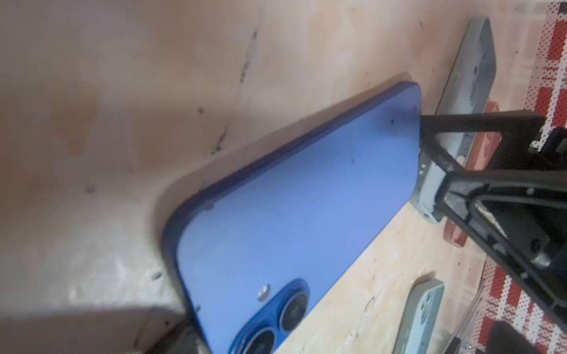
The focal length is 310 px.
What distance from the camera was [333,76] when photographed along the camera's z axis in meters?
0.124

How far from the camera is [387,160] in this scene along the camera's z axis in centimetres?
15.8

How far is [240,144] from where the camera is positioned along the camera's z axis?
10.3 cm

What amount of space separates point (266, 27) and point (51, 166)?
0.063 meters

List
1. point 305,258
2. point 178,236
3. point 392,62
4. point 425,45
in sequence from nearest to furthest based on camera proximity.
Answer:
point 178,236 < point 305,258 < point 392,62 < point 425,45

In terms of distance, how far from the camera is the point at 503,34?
29.1 centimetres

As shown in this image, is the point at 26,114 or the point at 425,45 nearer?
the point at 26,114

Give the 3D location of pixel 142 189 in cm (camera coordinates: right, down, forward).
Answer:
(-3.4, 0.3, 8.7)

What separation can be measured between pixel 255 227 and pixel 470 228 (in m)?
0.086

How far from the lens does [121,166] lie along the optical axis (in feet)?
0.269

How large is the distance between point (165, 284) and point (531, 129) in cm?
19.5

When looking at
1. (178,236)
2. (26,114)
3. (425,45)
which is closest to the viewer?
(26,114)

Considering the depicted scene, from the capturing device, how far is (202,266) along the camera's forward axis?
97 mm

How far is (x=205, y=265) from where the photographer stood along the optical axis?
0.318ft

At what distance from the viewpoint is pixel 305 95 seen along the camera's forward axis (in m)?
0.116

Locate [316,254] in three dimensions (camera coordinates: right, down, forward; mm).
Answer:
(15, 31, 134)

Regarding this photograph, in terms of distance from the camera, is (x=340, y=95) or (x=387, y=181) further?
(x=387, y=181)

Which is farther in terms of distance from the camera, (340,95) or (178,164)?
(340,95)

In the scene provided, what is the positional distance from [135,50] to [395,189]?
0.142 meters

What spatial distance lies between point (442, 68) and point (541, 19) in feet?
1.399

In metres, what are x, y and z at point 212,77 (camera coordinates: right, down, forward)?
(-0.019, -0.026, 0.091)

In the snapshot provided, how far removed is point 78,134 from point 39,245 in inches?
0.90

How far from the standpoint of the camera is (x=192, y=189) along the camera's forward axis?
0.096 metres
